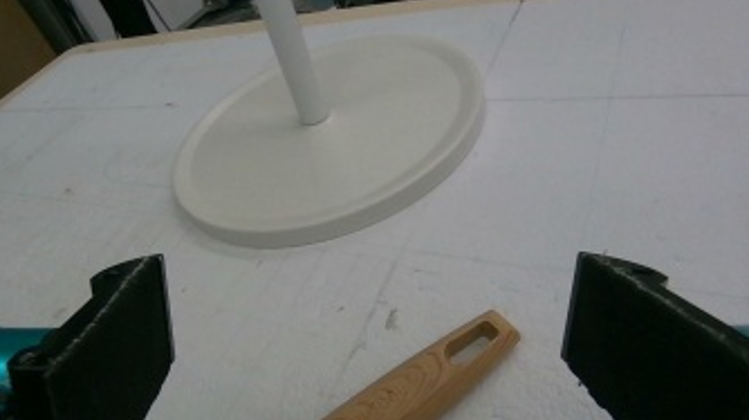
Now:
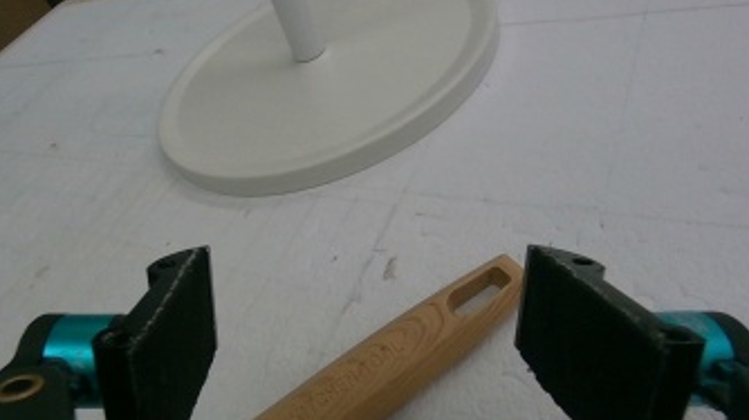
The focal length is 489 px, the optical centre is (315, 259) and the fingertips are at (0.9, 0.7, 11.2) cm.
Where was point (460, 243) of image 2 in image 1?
[454, 298]
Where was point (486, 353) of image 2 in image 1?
[477, 397]
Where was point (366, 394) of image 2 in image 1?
out of view
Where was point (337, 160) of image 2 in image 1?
[343, 218]
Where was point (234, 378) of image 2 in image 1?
[250, 417]
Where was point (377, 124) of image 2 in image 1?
[379, 187]
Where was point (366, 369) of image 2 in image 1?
[374, 410]
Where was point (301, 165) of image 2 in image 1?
[310, 221]
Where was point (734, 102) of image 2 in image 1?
[684, 181]
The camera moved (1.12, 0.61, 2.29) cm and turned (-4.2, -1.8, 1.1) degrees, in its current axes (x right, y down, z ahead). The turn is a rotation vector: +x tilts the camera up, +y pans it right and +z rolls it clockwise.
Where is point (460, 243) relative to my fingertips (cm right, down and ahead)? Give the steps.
Match in image 1: (454, 298)
Lens distortion: small
With the camera's turn undone = (454, 298) rotated by (4.2, 1.8, -1.1) degrees = (471, 259)
Shift in y = 259 − 243 = 16 px
Pixels from centre = 259 − 259 = 0 px
Depth = (focal length × move down − pixels from centre × move ahead) ÷ shift = (489 × 0.61 − 0 × 2.29) ÷ 16 = (298.29 − 0) ÷ 16 = 298.29 ÷ 16 = 18.6 cm
Right of the camera = (x − centre x) × depth ÷ focal length = (460 − 315) × 18.6 ÷ 489 = 5.5 cm
Down from the camera = (y − centre y) × depth ÷ focal length = (243 − 259) × 18.6 ÷ 489 = -0.6 cm
Offset = (right, down, depth) − fingertips = (5.5, -0.6, 18.6) − (0.9, 0.7, 11.2) = (4.6, -1.3, 7.4) cm
Would closing now pinch that exact spot? no
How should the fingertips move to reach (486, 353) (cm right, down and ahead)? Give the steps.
Match in image 1: (477, 397)
Lens distortion: small
With the camera's turn undone = (477, 397) rotated by (4.2, 1.8, -1.1) degrees = (493, 357)
Shift in x = 493 − 486 = 7 px, too small to triangulate
Depth ≈ 15.3 cm
Right of the camera = (x − centre x) × depth ÷ focal length = (486 − 315) × 15.3 ÷ 489 = 5.4 cm
Down from the camera = (y − centre y) × depth ÷ focal length = (353 − 259) × 15.3 ÷ 489 = 2.9 cm
Offset = (right, down, depth) − fingertips = (5.4, 2.9, 15.3) − (0.9, 0.7, 11.2) = (4.5, 2.2, 4.1) cm
Would closing now pinch that exact spot? no
